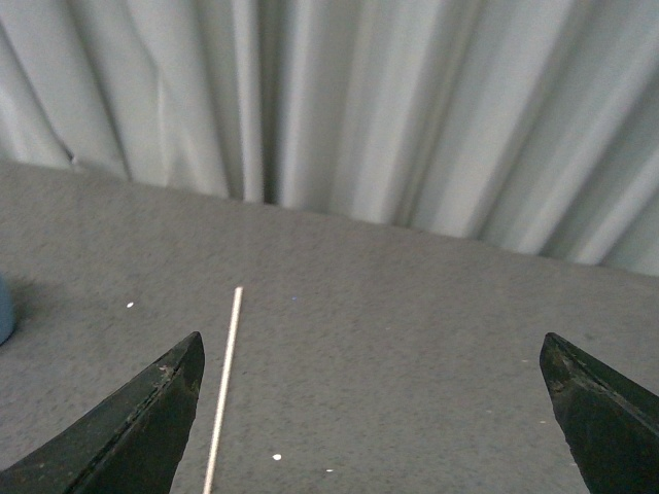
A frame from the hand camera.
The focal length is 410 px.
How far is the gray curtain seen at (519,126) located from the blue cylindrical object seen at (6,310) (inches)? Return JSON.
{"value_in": 24.1}
